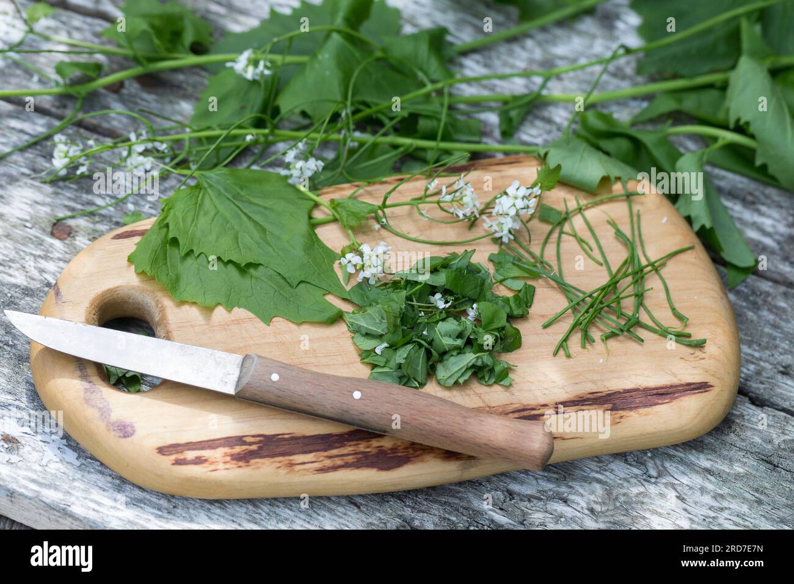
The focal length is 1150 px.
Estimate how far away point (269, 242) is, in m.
0.45
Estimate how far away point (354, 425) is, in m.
0.41
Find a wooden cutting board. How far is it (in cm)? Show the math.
Position in the image: (373, 462)
Endpoints: (44, 399), (735, 338)
Apparent size = √((735 − 44)² + (399 − 338)²) = 694 px
True size ≈ 26.3 cm
Depth = focal length × true size ÷ apparent size = 1150 × 26.3 ÷ 694 = 43.6 cm
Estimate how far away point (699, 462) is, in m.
0.45
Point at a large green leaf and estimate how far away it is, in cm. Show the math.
Position in the image: (227, 282)
Endpoints: (134, 251), (336, 317)
Apparent size = √((336 − 134)² + (317 − 251)²) = 213 px
True size ≈ 8.3 cm
Depth = focal length × true size ÷ apparent size = 1150 × 8.3 ÷ 213 = 44.8 cm
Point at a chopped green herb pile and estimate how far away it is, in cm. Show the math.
Position in the image: (437, 324)
Endpoints: (348, 327), (527, 313)
Apparent size = √((527 − 348)² + (327 − 313)²) = 180 px
True size ≈ 6.8 cm
Depth = focal length × true size ÷ apparent size = 1150 × 6.8 ÷ 180 = 43.4 cm
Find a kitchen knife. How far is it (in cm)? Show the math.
Position in the image: (302, 389)
Endpoints: (8, 317), (553, 449)
Apparent size = √((553 − 8)² + (449 − 317)²) = 561 px
True size ≈ 20.1 cm
Depth = focal length × true size ÷ apparent size = 1150 × 20.1 ÷ 561 = 41.2 cm
